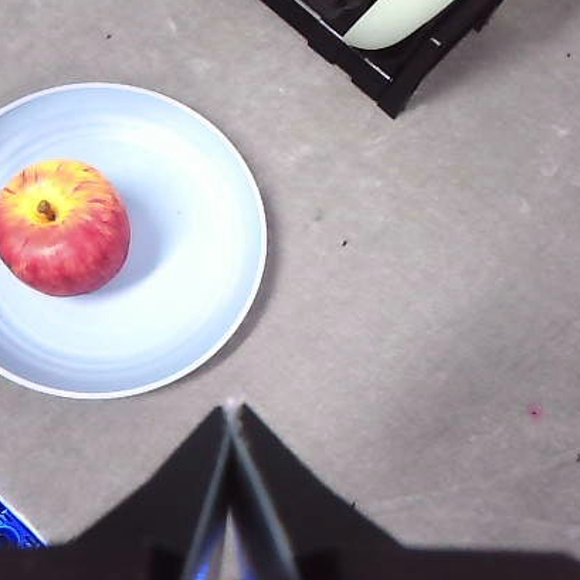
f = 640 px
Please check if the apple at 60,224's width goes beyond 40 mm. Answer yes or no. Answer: Yes
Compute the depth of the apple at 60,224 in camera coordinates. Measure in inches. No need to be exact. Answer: Approximately 13 in
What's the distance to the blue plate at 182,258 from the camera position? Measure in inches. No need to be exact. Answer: Approximately 16 in
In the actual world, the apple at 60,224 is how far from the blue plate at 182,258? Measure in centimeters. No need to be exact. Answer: Approximately 10 cm
